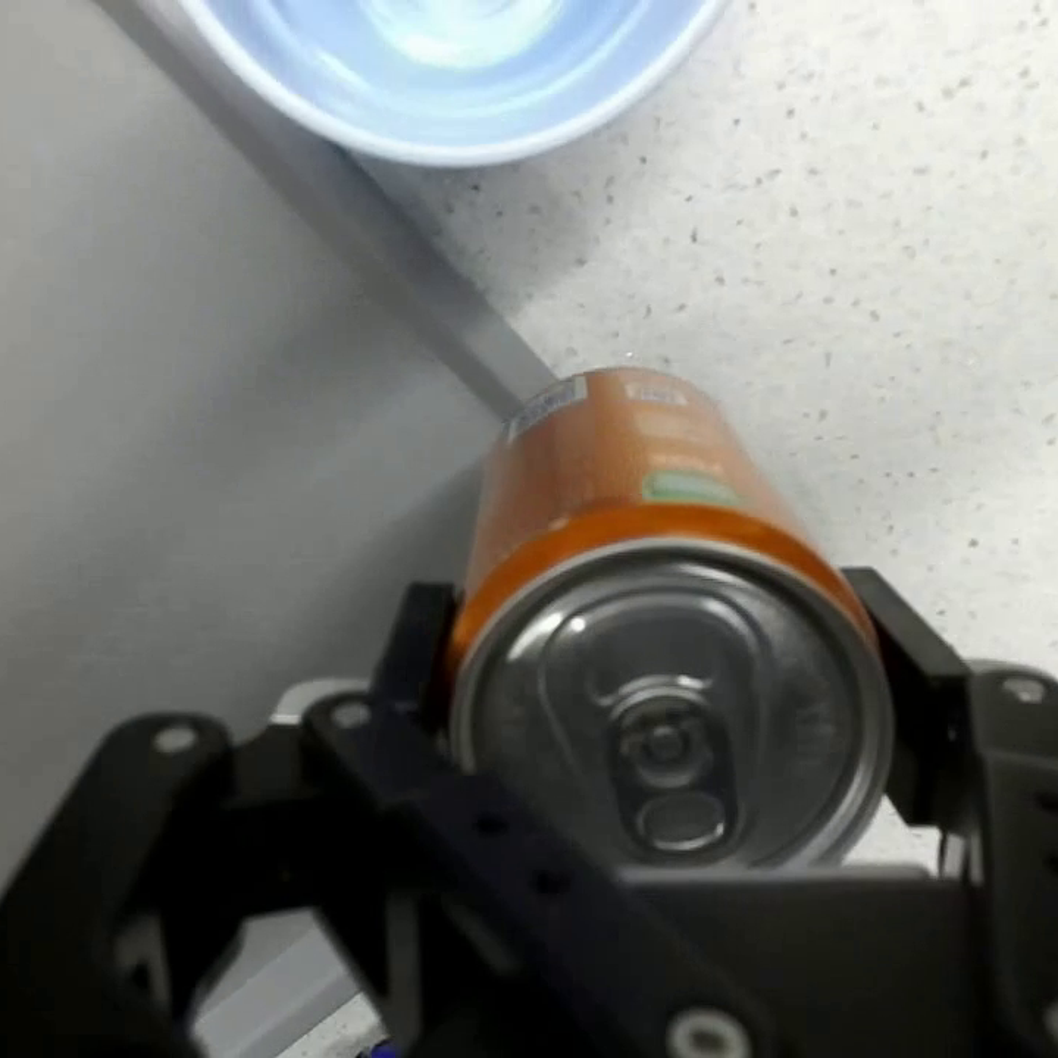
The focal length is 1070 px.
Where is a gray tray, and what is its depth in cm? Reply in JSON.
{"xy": [9, 387], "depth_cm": 29.5}
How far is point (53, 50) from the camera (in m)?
0.27
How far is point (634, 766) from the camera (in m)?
0.14
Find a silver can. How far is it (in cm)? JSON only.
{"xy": [669, 703], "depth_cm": 14.2}
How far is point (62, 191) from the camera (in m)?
0.28
